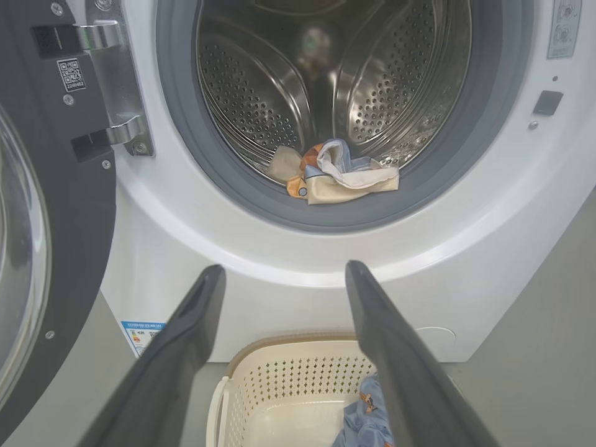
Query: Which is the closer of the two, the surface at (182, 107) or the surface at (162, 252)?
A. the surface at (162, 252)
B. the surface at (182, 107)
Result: B.
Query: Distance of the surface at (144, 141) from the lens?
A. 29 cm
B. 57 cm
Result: A.
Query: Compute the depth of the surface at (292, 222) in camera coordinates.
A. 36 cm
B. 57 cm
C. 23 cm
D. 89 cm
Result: A.
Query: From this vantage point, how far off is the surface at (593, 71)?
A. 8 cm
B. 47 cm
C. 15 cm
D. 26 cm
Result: D.
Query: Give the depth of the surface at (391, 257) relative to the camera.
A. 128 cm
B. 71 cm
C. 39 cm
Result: C.
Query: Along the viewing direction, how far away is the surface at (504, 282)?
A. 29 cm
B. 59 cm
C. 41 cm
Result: C.
